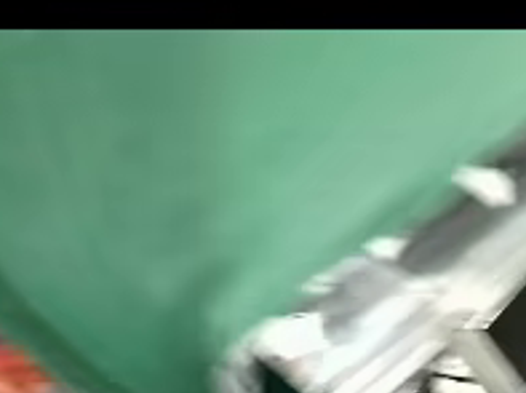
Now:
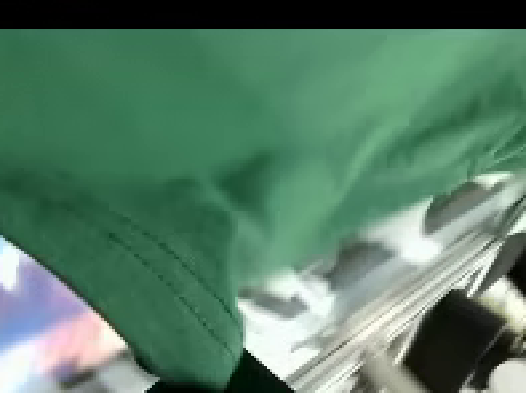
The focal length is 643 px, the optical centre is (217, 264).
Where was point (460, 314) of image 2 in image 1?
out of view
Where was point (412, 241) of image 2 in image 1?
out of view
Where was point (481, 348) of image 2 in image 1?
out of view
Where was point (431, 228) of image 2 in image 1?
out of view
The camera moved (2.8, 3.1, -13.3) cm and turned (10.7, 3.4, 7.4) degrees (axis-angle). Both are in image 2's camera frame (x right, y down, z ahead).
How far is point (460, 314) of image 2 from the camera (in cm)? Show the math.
In image 1: out of view, so can't triangulate
Estimated depth ≈ 70.9 cm
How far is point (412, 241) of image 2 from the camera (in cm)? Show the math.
In image 1: out of view, so can't triangulate
Estimated depth ≈ 59.5 cm
